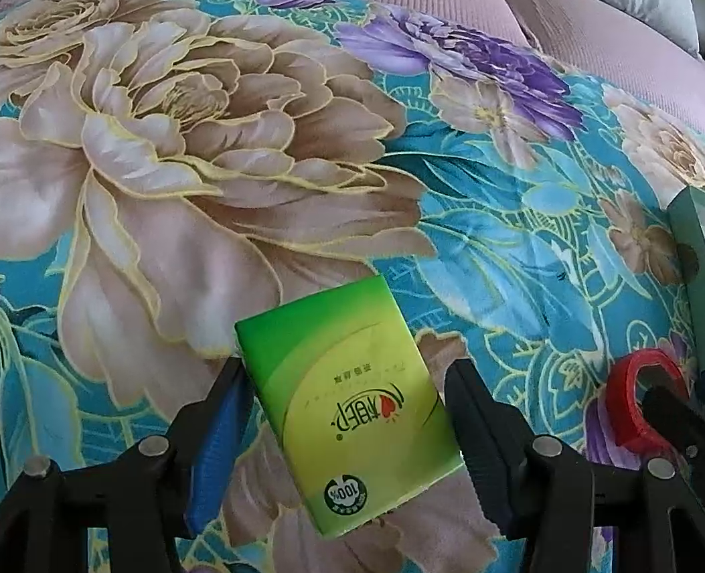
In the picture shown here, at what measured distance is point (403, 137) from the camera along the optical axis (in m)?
0.219

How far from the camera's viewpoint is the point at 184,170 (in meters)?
0.181

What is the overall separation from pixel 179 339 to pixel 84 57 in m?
0.219

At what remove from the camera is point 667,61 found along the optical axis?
0.449 m

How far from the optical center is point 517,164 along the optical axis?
22.8 cm

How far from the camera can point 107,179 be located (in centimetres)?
17.0

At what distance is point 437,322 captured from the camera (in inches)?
6.69

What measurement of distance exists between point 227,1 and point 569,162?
0.295m

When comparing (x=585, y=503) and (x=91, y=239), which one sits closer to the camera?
(x=585, y=503)

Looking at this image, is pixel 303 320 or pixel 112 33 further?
pixel 112 33

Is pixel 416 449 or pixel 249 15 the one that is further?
pixel 249 15

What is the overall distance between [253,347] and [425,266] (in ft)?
0.322

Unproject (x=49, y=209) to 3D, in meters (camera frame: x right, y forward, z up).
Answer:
(-0.148, 0.158, 0.035)

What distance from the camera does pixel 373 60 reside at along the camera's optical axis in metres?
0.254

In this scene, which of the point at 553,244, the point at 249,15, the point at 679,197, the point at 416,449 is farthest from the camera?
the point at 249,15

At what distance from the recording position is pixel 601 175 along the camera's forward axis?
9.54 inches

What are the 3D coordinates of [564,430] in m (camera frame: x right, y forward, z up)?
(0.094, 0.158, -0.065)

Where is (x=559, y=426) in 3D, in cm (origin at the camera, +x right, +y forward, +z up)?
(9.2, 15.9, -6.3)

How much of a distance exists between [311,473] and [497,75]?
30.4 cm

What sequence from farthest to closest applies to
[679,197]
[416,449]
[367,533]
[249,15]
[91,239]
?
[249,15]
[679,197]
[91,239]
[367,533]
[416,449]

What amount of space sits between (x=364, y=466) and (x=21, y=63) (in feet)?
1.104

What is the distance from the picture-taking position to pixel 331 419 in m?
0.100

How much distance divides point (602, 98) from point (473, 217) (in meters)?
0.248
